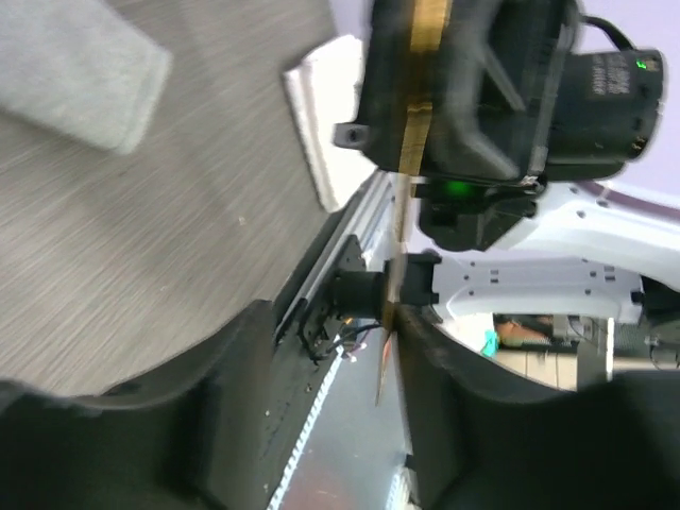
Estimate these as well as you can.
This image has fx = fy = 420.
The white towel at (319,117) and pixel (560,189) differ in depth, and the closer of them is pixel (560,189).
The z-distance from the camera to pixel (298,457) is 18.8 inches.
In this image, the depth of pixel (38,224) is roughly 9.3 inches.
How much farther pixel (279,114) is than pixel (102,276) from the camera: 7.6 inches.
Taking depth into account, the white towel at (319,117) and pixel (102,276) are 12.2 inches apart.
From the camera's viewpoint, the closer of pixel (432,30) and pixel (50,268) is pixel (432,30).
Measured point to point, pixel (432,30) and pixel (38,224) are 9.6 inches apart.
